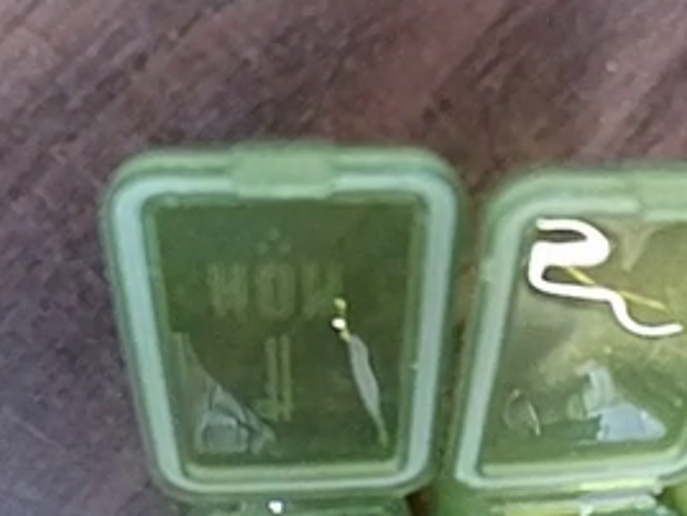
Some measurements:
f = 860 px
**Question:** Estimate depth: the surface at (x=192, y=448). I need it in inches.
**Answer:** roughly 3 inches

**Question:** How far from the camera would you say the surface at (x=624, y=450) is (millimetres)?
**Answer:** roughly 82 millimetres

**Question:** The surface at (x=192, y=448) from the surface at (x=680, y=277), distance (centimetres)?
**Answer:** roughly 5 centimetres

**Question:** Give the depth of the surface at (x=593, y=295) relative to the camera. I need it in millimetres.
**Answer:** roughly 70 millimetres

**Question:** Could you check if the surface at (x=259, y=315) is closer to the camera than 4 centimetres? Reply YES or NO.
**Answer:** NO

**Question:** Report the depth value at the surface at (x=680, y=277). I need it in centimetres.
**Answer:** roughly 7 centimetres

